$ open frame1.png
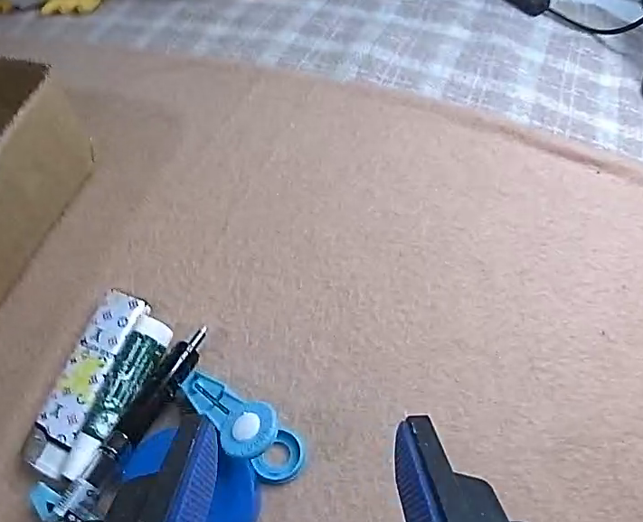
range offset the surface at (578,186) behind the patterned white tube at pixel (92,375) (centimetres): 4
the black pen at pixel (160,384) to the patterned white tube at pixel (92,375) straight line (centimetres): 3
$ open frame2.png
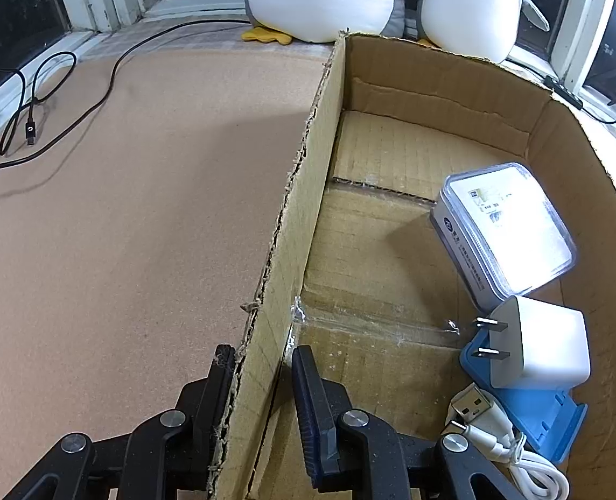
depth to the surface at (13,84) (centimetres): 26
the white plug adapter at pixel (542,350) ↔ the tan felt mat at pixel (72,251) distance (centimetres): 24
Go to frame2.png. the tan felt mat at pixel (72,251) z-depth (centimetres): 16
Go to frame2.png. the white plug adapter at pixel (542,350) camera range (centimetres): 10
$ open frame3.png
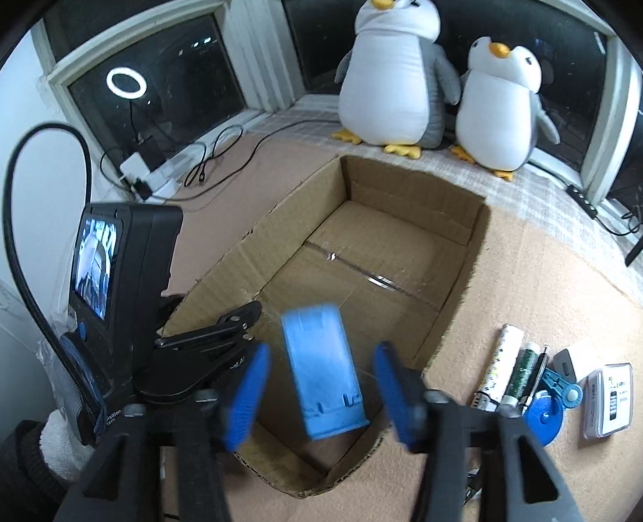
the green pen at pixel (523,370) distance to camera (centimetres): 14
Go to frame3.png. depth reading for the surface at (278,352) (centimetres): 21
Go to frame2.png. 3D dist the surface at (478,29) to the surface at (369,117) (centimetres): 22
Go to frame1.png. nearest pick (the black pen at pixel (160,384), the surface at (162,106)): black pen at pixel (160,384)
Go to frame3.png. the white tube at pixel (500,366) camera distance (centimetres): 15
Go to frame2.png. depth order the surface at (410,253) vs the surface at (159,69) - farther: surface at (159,69)
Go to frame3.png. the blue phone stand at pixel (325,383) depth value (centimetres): 16
